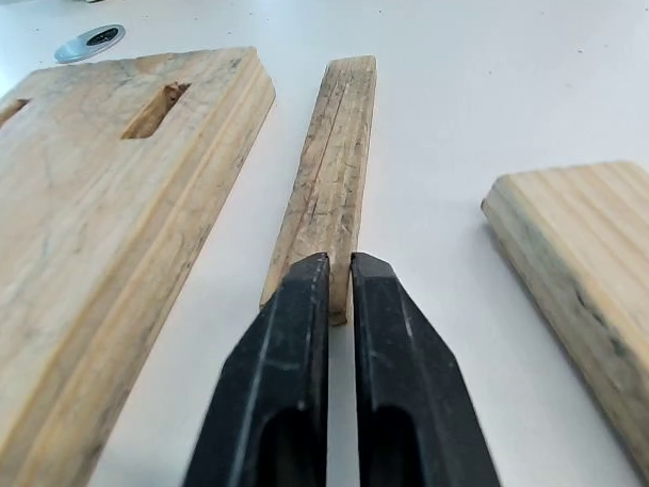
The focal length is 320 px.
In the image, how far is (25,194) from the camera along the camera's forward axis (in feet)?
0.422

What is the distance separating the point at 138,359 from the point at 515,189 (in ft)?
0.425

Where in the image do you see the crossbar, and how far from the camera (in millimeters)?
(331, 167), 134 millimeters

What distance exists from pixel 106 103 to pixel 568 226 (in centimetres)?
19.7

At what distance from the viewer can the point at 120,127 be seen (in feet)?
0.474

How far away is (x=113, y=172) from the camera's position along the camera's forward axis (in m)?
0.126

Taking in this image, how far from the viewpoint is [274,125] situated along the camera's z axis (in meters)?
0.174

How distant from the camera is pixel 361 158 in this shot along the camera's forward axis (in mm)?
134

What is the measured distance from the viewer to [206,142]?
136mm

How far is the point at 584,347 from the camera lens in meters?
0.079

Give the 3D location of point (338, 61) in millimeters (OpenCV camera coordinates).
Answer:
(8, -103, 186)

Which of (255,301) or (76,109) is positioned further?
(76,109)

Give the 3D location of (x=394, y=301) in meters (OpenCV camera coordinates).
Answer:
(0.015, 0.012, 0.068)

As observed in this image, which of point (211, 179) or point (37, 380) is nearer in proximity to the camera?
point (37, 380)

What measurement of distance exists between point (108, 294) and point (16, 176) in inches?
3.52

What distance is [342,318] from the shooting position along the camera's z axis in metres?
0.097

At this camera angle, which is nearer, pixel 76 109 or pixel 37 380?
pixel 37 380
